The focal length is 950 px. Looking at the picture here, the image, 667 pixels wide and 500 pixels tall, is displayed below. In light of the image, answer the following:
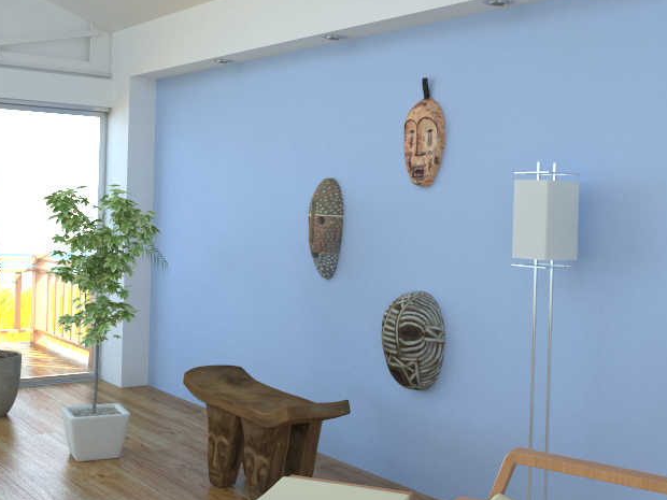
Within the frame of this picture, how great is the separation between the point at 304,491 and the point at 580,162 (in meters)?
1.64

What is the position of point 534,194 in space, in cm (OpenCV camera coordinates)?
(75, -21, 354)

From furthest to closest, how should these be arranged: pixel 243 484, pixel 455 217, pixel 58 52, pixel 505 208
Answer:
pixel 58 52 > pixel 243 484 > pixel 455 217 > pixel 505 208

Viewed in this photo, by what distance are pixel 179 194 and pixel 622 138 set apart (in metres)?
3.77

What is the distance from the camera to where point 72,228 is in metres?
4.73

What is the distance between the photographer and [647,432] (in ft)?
11.3

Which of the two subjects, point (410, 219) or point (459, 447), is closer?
point (459, 447)

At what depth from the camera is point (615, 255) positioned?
3.54 m

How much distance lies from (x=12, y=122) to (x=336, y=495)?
466 centimetres

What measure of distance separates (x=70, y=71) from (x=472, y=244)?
153 inches

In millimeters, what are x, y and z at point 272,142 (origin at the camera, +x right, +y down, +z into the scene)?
(-353, -630, 5591)

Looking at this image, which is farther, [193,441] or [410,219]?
[193,441]

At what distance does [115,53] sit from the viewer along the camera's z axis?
7018 millimetres

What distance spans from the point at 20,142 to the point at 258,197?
6.92ft

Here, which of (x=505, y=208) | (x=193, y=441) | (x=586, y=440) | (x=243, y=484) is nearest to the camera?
(x=586, y=440)

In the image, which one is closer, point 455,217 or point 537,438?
point 537,438

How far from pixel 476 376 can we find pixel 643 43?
1603mm

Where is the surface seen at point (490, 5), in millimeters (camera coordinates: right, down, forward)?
(665, -1039, 3986)

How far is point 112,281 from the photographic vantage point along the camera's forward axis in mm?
5076

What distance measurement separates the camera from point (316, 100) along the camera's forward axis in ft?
17.1

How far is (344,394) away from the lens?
500 centimetres

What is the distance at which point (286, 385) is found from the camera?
547cm

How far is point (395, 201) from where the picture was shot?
464 centimetres
